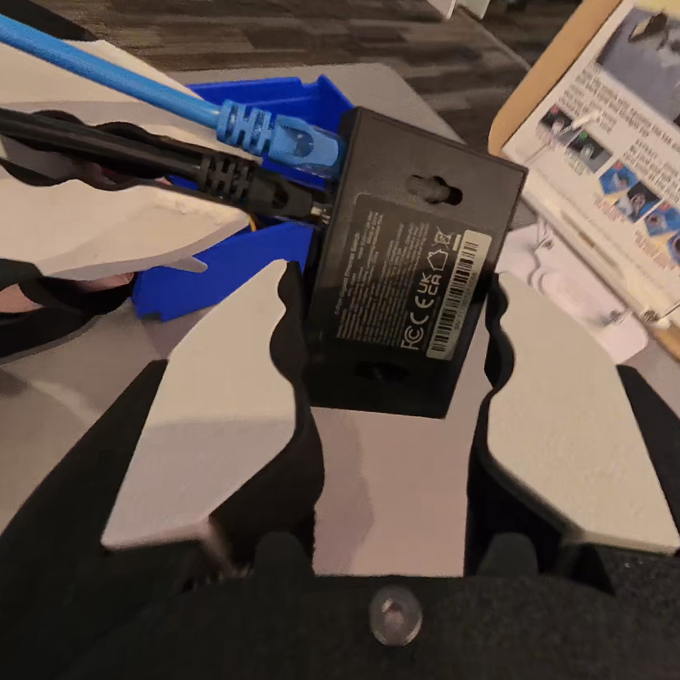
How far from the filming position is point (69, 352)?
0.41 metres

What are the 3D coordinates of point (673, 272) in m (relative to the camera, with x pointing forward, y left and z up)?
(0.352, -0.295, 0.060)

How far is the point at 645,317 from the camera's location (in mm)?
366

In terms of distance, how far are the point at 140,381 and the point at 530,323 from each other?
0.267 feet

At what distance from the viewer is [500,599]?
0.05 metres

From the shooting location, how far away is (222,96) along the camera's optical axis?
48.5 centimetres

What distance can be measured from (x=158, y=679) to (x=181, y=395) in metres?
0.04

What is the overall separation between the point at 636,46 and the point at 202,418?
47.7cm

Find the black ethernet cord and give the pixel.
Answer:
(235, 175)

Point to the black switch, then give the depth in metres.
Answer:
(413, 264), 0.120 metres

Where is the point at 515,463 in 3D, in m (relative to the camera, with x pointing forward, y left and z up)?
(0.069, -0.028, -0.019)

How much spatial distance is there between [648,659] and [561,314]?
0.228 feet

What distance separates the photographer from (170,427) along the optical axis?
80 mm

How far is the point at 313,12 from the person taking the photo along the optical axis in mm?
2458

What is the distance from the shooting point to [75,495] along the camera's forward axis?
7.1 centimetres

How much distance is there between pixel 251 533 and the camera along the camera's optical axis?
0.228ft

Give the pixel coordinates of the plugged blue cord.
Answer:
(293,141)
